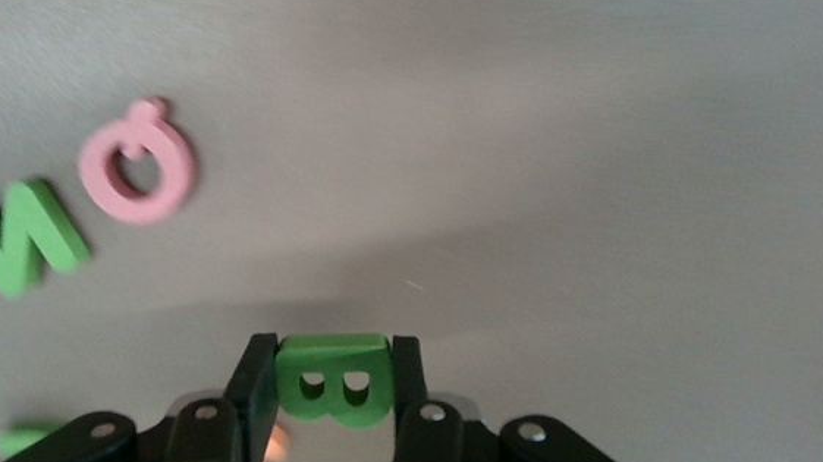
Vertical direction in the photo, the green foam letter at <6, 244> to the pink letter at <144, 134>: up.
To place the green foam letter at <6, 244> at the pink letter at <144, 134>, the robot would have to move it horizontally to the right in the image.
